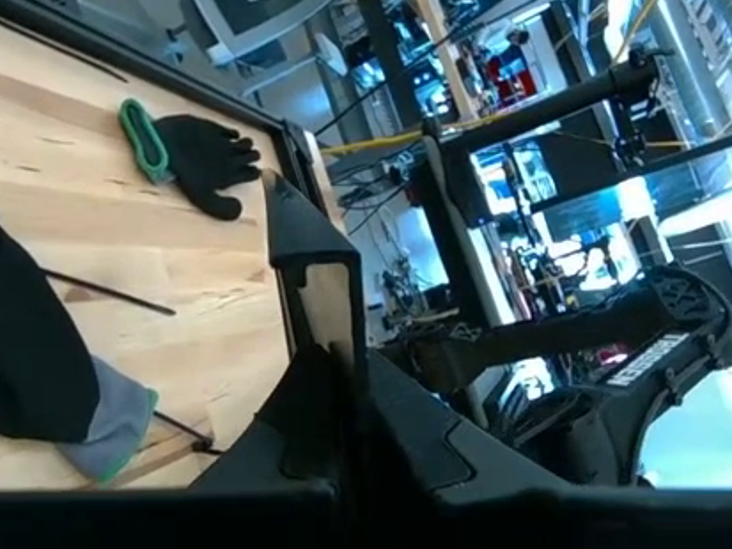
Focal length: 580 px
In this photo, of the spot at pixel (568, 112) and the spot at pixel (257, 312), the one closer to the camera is the spot at pixel (257, 312).
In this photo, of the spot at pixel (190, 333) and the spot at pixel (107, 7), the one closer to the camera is the spot at pixel (190, 333).
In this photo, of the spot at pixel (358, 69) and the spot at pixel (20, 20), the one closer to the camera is the spot at pixel (20, 20).
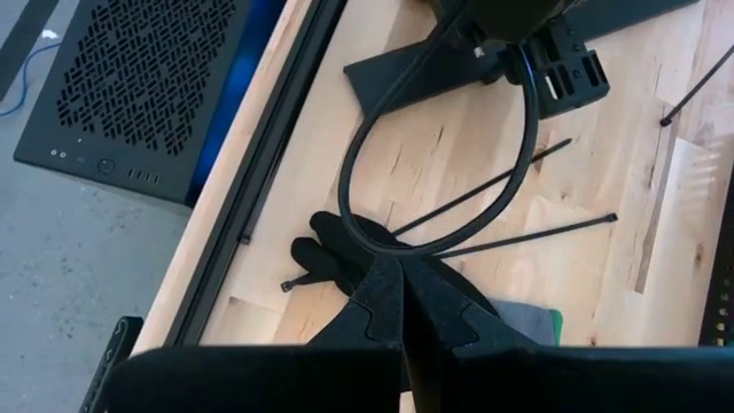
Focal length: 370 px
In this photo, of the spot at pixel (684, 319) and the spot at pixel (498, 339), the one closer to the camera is the spot at pixel (498, 339).
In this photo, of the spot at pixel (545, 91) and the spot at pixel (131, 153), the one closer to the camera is the spot at pixel (545, 91).
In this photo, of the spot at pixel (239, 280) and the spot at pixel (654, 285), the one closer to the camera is the spot at pixel (239, 280).
